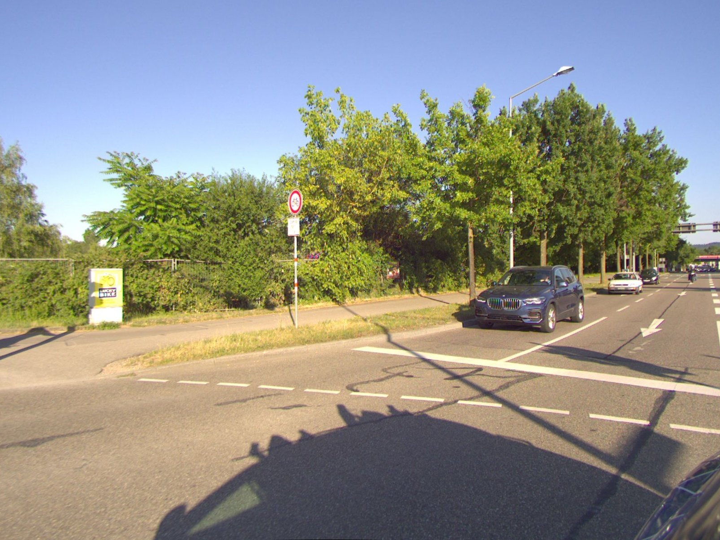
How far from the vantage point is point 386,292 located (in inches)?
869

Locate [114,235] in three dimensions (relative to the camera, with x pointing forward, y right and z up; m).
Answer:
(15.89, -9.02, 1.23)

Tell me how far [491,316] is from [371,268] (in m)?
9.10

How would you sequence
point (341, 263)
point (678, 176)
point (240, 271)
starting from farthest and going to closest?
point (678, 176) > point (341, 263) > point (240, 271)

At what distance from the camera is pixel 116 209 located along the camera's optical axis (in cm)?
1671

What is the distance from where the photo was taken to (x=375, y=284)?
21.6 m

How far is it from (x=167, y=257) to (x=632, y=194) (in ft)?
119

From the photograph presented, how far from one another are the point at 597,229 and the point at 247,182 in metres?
27.0

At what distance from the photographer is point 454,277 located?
1090 inches

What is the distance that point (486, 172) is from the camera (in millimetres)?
16814

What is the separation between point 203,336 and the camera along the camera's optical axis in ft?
33.3

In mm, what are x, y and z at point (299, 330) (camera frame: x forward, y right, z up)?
(10704, -1477, -1416)

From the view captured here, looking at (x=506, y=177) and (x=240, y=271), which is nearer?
(x=506, y=177)

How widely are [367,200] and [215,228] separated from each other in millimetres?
6792

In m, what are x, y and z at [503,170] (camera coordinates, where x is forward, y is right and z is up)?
(17.80, 5.57, 3.73)

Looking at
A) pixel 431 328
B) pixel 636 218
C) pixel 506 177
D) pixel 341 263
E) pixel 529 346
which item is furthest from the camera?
pixel 636 218

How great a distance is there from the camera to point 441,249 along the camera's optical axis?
27.6 m

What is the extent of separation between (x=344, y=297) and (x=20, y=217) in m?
30.0

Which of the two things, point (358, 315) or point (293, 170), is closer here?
point (358, 315)

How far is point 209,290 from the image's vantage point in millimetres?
16423

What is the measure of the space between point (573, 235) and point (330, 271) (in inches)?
845

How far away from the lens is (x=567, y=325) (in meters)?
12.9
